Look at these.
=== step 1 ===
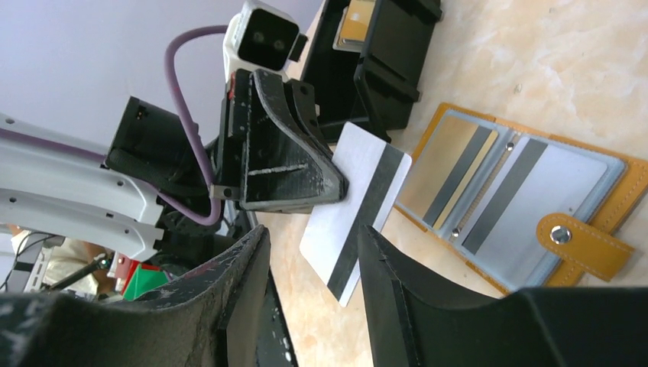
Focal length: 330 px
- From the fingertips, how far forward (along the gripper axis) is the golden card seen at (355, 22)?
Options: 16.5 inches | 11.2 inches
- 11.2 inches
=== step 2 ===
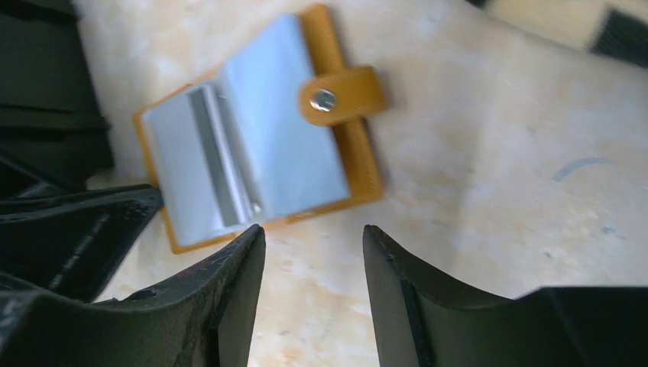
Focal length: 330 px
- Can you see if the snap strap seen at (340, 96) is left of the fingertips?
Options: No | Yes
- No
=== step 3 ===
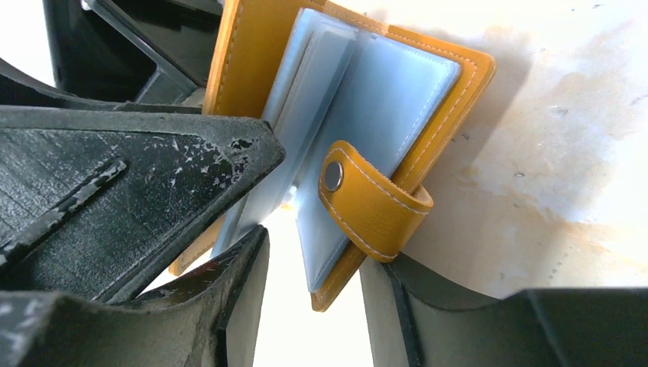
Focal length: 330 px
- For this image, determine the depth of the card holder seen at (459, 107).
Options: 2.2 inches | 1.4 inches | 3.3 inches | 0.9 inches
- 3.3 inches
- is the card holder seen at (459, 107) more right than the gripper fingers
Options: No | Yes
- Yes
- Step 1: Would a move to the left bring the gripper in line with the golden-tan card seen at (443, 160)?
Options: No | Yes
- No
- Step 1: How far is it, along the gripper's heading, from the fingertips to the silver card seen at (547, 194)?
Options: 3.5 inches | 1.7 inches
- 1.7 inches
